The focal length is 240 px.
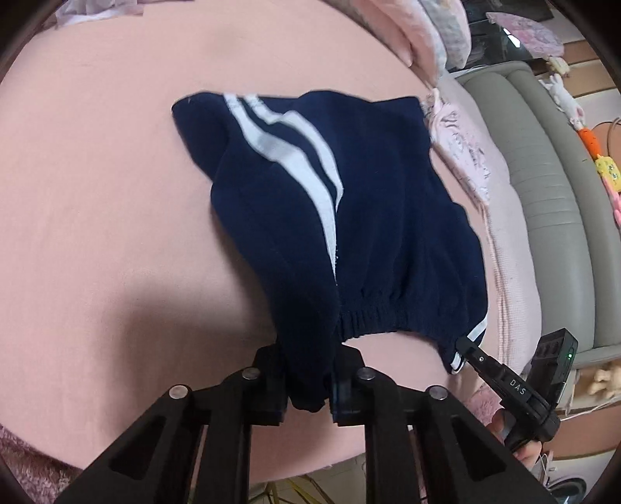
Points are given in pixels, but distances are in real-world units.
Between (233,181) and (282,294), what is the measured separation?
0.06m

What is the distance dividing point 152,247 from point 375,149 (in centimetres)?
17.1

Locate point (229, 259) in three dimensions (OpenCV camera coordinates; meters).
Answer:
(-0.041, -0.003, 0.120)

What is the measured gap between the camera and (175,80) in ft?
0.37

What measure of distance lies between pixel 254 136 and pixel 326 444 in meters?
0.20

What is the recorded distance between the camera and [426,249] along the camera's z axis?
20.1cm

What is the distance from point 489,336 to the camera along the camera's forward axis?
0.35 metres

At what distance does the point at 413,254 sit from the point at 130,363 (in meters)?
0.21

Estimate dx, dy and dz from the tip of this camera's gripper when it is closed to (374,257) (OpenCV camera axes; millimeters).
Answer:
(47, -40, 31)

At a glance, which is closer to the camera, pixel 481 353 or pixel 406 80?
pixel 481 353

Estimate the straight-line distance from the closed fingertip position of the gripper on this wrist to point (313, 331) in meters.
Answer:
0.04

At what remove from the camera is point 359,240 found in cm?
15.6

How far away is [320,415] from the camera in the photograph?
133mm

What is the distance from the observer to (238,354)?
0.373 feet

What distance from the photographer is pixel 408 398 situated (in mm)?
68

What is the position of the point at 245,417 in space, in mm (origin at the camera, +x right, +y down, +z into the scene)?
(-19, 47, 60)

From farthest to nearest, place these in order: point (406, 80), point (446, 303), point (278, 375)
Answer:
point (406, 80)
point (446, 303)
point (278, 375)

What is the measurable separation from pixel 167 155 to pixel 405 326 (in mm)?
209

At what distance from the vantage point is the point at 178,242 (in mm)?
106

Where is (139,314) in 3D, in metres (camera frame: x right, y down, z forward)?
(-0.078, 0.023, 0.089)

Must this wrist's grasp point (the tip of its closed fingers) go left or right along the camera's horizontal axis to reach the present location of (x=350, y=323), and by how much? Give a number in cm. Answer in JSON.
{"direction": "right", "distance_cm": 2.8}

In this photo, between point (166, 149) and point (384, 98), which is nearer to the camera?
point (166, 149)

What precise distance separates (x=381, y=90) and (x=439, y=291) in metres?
0.30

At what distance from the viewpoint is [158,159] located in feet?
0.34

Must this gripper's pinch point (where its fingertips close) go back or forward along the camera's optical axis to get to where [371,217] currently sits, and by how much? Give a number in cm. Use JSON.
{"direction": "forward", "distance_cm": 3.1}

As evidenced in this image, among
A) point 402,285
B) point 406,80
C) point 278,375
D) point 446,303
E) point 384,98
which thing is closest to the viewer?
point 278,375

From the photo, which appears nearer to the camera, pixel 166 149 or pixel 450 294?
pixel 166 149
